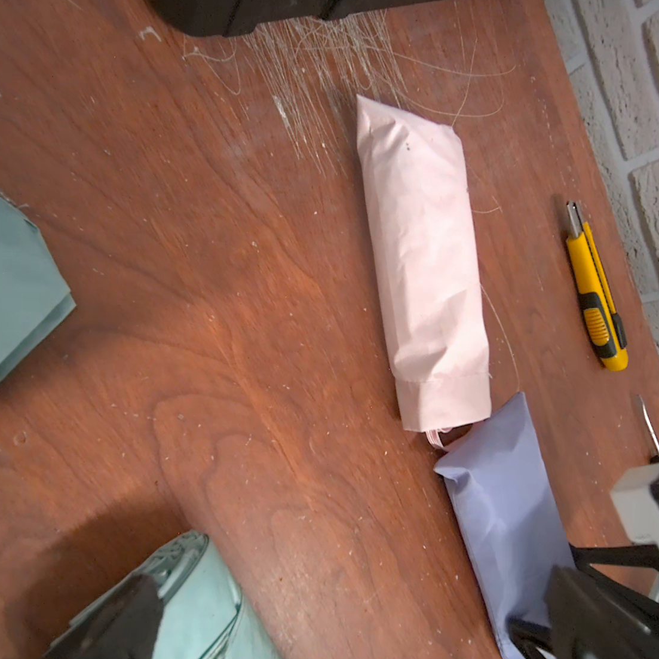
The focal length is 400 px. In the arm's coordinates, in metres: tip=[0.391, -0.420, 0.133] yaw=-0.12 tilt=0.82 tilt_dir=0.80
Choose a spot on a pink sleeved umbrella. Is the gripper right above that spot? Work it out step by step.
Pink sleeved umbrella: at (426, 267)
Spot straight below the gripper: (226, 506)
Offset right in the image: about 0.093 m
Offset up in the image: about 0.114 m
Image right, in the arm's axes = (cos(yaw), sin(yaw)) = (cos(-0.12), sin(-0.12)) = (0.993, -0.120)
Image up, in the arm's axes = (-sin(yaw), cos(yaw)) = (0.120, 0.993)
Move = offset right * image right + offset up * image up = 0.093 * (0.993, -0.120) + 0.114 * (0.120, 0.993) = (0.106, 0.102) m
Goal = tip + move = (0.391, -0.420) + (0.106, 0.102) = (0.497, -0.318) m
Distance to move = sqrt(0.106^2 + 0.102^2) = 0.147 m
Lined up (within 0.02 m)? 0.147 >= 0.02, so no
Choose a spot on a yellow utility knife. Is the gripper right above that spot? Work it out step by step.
Yellow utility knife: at (597, 291)
Spot straight below the gripper: (226, 506)
Offset right in the image: about 0.320 m
Offset up in the image: about 0.145 m
Image right, in the arm's axes = (cos(yaw), sin(yaw)) = (cos(-0.12), sin(-0.12)) = (0.993, -0.120)
Image up, in the arm's axes = (-sin(yaw), cos(yaw)) = (0.120, 0.993)
Move = offset right * image right + offset up * image up = 0.320 * (0.993, -0.120) + 0.145 * (0.120, 0.993) = (0.335, 0.106) m
Goal = tip + move = (0.391, -0.420) + (0.335, 0.106) = (0.726, -0.314) m
Distance to move = sqrt(0.335^2 + 0.106^2) = 0.351 m
Lined up (within 0.02 m)? 0.351 >= 0.02, so no
